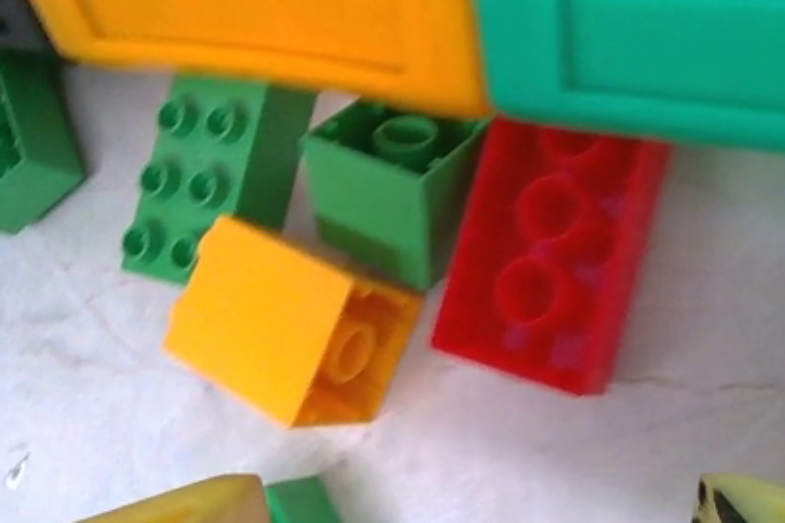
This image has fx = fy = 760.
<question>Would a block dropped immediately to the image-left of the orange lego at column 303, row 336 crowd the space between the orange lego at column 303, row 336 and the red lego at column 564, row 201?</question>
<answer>no</answer>
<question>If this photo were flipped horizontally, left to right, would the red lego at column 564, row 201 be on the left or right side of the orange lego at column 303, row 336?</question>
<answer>left</answer>
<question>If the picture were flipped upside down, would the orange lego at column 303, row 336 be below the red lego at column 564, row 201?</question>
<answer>no</answer>
